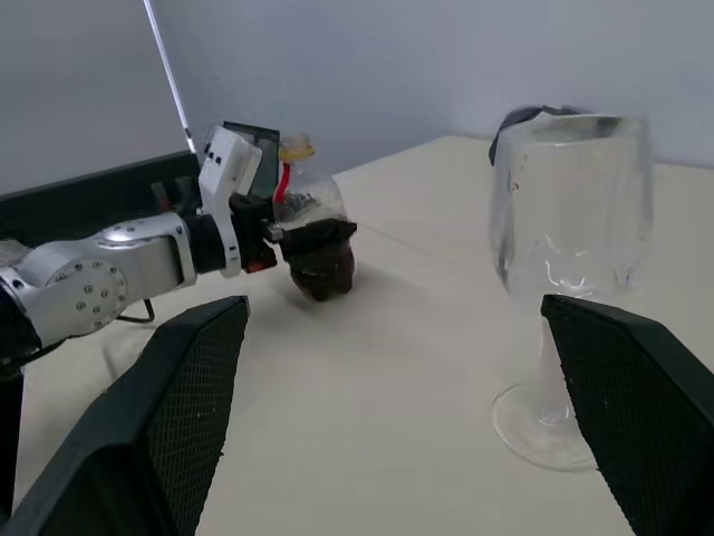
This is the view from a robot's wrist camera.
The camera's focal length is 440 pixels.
[request] Which lies at the greater depth: the spot at pixel (125, 251) or the spot at pixel (227, 350)?
[reply] Between the spot at pixel (125, 251) and the spot at pixel (227, 350), the more distant from the lens is the spot at pixel (125, 251).
[request] Work out whether the spot at pixel (338, 218) or the spot at pixel (578, 403) is the more distant one.
[reply] When the spot at pixel (338, 218) and the spot at pixel (578, 403) are compared by camera distance, the farther is the spot at pixel (338, 218).
[request] distance from the spot at pixel (338, 218) to the spot at pixel (578, 403)? (in cm)
[reply] A string stretched from the spot at pixel (338, 218) to the spot at pixel (578, 403) would measure 32.9 centimetres.
[request] What's the camera depth reading for the spot at pixel (181, 355)? (in cm)
[reply] The distance between the camera and the spot at pixel (181, 355) comes out to 6.8 centimetres.
[request] Distance of the spot at pixel (408, 294) from the lens? (in cm)
[reply] Measured from the camera, the spot at pixel (408, 294) is 42.9 centimetres away.
[request] how far is the spot at pixel (268, 231) from the spot at pixel (181, 355) in real life
(in cm)
[reply] Measured in 3D, the distance from the spot at pixel (181, 355) to the spot at pixel (268, 231) is 32.2 centimetres.
[request] What's the length of the vector from the spot at pixel (125, 251) to the spot at pixel (227, 350)? (in cm)
[reply] The direct distance between the spot at pixel (125, 251) and the spot at pixel (227, 350) works out to 28.9 centimetres.
[request] Depth estimate for the spot at pixel (268, 231), please. (in cm)
[reply] The image puts the spot at pixel (268, 231) at a depth of 38.3 centimetres.
